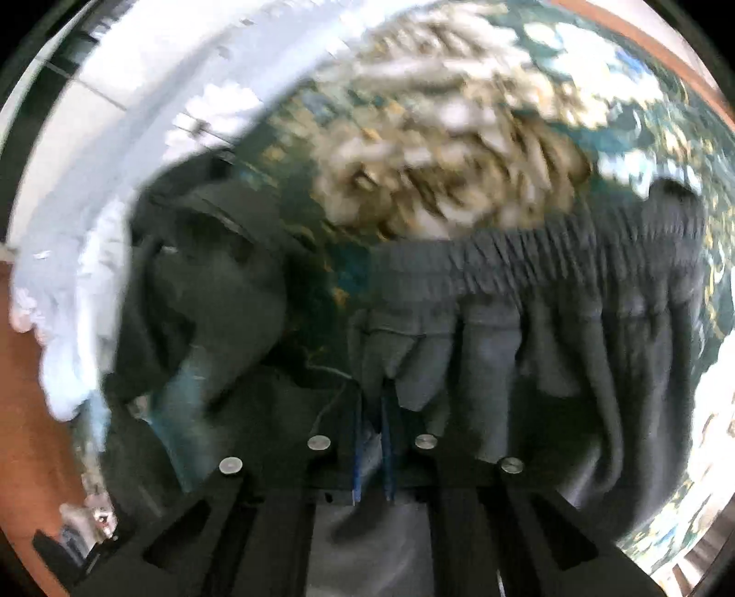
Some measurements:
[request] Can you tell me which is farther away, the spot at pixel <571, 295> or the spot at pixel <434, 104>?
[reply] spot at pixel <434, 104>
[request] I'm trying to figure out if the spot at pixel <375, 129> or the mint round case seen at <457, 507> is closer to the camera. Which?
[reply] Can't see any mint round case.
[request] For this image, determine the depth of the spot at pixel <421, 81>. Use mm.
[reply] 207
